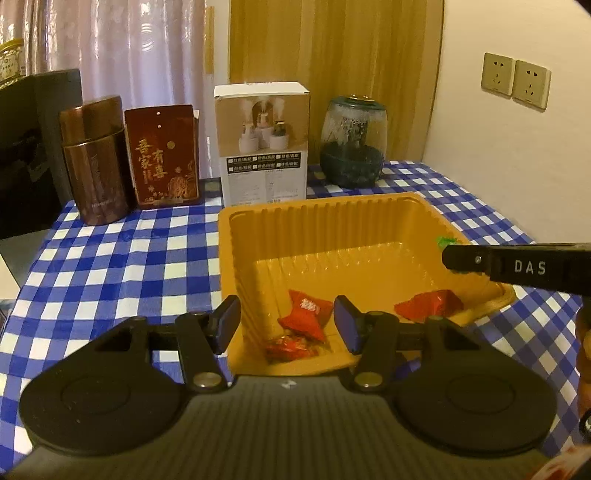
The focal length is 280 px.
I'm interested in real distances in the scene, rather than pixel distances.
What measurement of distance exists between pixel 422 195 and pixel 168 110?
0.482 m

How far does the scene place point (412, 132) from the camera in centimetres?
62.1

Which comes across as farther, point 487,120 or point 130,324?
point 487,120

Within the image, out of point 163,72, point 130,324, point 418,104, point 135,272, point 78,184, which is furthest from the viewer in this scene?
point 163,72

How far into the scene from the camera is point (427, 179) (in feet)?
1.910

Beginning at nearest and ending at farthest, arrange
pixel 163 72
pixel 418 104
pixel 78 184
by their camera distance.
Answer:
1. pixel 78 184
2. pixel 418 104
3. pixel 163 72

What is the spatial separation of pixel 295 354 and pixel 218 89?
360 millimetres

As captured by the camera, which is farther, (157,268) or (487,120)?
(487,120)

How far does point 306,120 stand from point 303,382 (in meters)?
0.373

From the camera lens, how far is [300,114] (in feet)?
1.205

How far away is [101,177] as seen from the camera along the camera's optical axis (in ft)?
1.125

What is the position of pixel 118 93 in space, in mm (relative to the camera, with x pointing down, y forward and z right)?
(-662, 1002, -804)

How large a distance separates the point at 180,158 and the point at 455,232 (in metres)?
0.397

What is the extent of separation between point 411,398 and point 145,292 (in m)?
0.298

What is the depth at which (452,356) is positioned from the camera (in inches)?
2.46

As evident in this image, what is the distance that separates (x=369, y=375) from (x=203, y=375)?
0.140ft

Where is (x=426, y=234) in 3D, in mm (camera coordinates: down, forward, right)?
(1, 332, 182)

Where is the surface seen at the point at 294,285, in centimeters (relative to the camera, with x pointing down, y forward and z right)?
(5.8, 30.8, 0.7)

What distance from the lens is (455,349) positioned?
0.237 feet

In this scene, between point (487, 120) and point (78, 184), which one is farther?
point (487, 120)

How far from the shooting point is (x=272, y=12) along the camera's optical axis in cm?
37.8

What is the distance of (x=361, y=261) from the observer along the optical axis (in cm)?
34.3

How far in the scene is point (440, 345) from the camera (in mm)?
70
